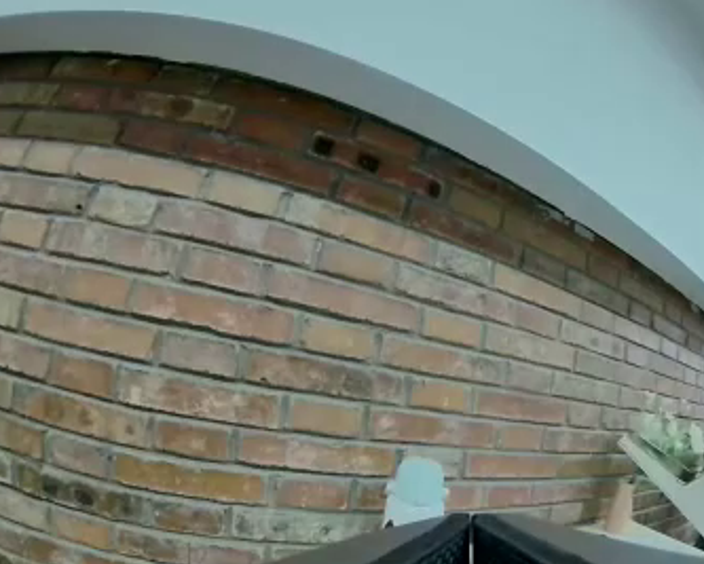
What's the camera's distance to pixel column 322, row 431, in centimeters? I'd estimate 43.9 cm.
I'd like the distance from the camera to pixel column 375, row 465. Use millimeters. 436 mm from the camera.
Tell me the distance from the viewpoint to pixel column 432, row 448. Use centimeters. Depth: 45.3 cm.
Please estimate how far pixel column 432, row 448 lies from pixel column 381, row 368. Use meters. Roughly 0.158 m.
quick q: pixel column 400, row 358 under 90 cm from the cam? Yep.
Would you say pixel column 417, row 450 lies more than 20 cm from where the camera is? Yep.
